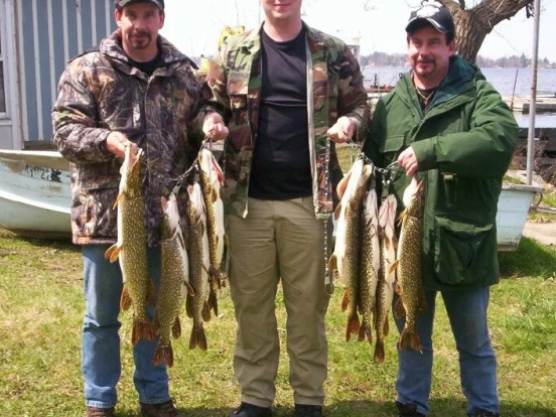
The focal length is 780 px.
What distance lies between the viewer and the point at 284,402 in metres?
5.04

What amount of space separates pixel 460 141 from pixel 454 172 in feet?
0.53

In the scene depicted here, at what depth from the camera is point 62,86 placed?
4.22 m

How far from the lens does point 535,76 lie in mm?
10266

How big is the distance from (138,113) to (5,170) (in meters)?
5.12

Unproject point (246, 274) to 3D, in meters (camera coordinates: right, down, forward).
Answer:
(-0.18, 0.38, 4.49)

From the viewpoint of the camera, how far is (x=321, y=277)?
4.44 meters

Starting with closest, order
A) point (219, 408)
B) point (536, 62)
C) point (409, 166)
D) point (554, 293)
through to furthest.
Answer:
point (409, 166) < point (219, 408) < point (554, 293) < point (536, 62)

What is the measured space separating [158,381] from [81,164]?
136cm

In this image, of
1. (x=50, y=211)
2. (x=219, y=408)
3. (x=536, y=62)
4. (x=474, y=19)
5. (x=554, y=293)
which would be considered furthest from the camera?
(x=474, y=19)

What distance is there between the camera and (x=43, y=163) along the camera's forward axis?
878 cm

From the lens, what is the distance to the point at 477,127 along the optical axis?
397cm

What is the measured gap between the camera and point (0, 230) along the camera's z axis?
956cm

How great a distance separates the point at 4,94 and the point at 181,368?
295 inches

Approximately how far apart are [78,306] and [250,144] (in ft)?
10.3

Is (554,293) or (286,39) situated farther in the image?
(554,293)

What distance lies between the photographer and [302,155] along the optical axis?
4299 mm

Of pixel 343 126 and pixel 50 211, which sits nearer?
pixel 343 126

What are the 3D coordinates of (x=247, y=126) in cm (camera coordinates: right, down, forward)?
(-17, -45, 424)

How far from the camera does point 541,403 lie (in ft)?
16.6

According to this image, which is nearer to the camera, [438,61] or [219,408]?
[438,61]

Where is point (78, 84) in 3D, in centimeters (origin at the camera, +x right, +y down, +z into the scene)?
(-107, -66, 416)

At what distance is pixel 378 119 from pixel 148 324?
1693 millimetres
